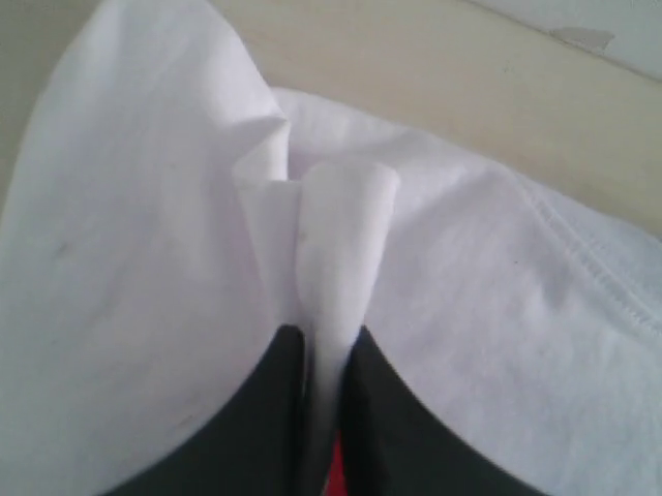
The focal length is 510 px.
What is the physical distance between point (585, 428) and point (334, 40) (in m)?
0.15

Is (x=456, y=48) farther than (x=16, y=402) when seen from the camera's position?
Yes

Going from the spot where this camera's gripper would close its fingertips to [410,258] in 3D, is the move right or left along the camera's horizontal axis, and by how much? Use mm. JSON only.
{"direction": "right", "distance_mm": 26}

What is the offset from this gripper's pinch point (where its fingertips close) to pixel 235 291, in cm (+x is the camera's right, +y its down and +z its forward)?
(-2.6, -1.4, 2.7)

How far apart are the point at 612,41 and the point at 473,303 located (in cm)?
12.4

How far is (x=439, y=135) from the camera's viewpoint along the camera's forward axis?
0.18 meters

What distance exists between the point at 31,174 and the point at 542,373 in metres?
0.16

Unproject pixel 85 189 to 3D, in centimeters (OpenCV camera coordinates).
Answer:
(-7.3, -1.2, 15.4)

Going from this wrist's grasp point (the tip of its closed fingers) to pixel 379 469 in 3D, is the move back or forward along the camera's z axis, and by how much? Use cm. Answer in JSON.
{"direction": "back", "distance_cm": 5.0}

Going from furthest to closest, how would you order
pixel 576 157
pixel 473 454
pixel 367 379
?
pixel 576 157 > pixel 367 379 > pixel 473 454

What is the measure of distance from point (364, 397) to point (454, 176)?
9.5 centimetres

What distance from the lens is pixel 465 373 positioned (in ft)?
0.48

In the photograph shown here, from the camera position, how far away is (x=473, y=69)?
0.19m

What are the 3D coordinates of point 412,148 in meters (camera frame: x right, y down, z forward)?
(0.028, -0.027, 0.169)

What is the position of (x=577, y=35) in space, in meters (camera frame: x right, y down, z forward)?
(0.097, -0.076, 0.201)

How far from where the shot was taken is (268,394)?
8.5 centimetres

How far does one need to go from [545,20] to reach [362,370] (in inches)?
6.78

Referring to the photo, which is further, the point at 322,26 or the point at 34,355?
the point at 322,26

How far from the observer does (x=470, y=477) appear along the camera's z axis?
0.208 ft

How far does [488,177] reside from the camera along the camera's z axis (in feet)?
0.55

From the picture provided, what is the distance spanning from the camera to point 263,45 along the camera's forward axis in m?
0.19

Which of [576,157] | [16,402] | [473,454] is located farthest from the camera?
[576,157]

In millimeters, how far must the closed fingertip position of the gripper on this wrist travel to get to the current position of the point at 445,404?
46

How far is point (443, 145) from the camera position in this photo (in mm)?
171

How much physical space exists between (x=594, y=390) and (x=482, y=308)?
0.04 metres

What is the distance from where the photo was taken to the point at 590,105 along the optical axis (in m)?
0.19
